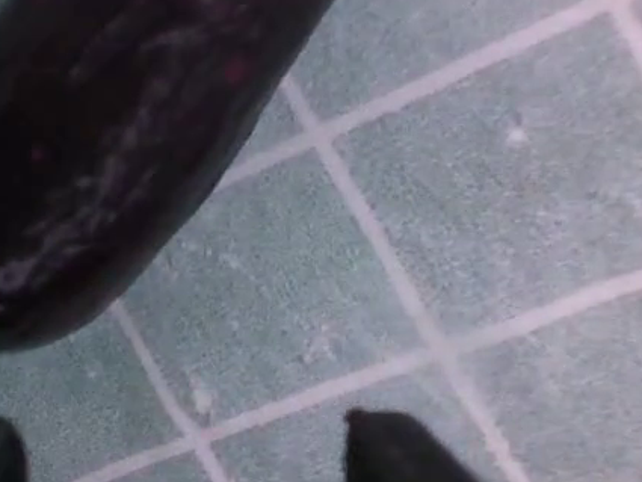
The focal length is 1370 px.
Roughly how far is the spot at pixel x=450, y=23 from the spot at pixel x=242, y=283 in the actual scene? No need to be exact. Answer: About 5cm, straight-line.
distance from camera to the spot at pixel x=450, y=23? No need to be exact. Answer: It's roughly 20cm from the lens.
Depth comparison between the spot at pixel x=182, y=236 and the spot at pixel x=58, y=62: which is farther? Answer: The spot at pixel x=182, y=236.
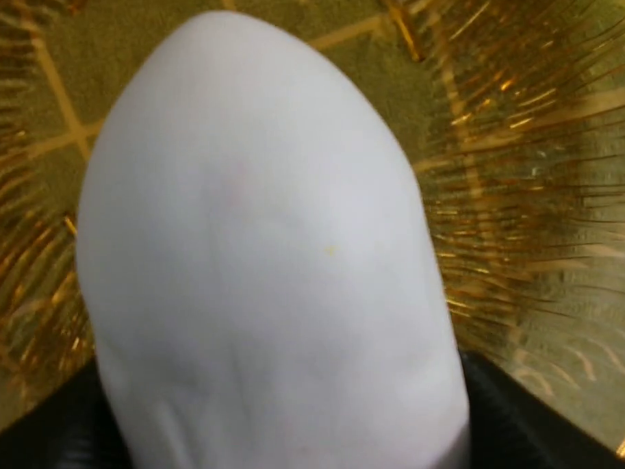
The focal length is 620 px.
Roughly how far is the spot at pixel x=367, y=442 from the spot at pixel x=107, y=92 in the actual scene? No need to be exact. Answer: About 12cm, straight-line.
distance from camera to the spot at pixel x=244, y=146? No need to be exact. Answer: It's roughly 7cm from the lens.
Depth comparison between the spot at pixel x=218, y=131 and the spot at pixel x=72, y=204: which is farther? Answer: The spot at pixel x=72, y=204.
